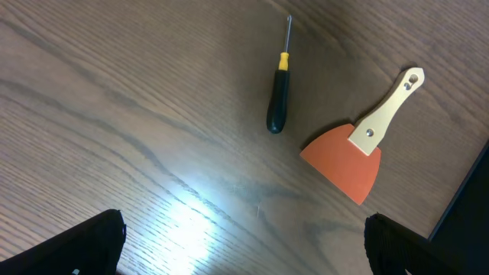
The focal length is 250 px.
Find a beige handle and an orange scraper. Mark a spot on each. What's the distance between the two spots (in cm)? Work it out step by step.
Beige handle: pixel (367, 134), depth ≈ 30.4 cm
Orange scraper: pixel (341, 153), depth ≈ 30.1 cm
Gap in the image plane ≈ 4.0 cm
Depth gap = 30.4 - 30.1 = 0.3 cm
Total distance = sqrt(gap in the image plane^2 + depth gap^2) = sqrt(4.0^2 + 0.3^2) = 4.0 cm
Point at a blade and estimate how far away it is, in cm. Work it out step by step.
Pixel: (348, 167)
Opposite edges: (321, 136), (374, 180)
Span in the image = sqrt((374 - 321)^2 + (180 - 136)^2) = 69 px
Real span ≈ 8.6 cm
Depth = focal length * real span / span in the image = 250 * 8.6 / 69 = 31.2 cm
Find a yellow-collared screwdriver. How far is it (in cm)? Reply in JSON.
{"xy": [277, 105], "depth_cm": 29.5}
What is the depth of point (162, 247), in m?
0.307
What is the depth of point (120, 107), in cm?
30.7
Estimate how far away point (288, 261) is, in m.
0.312
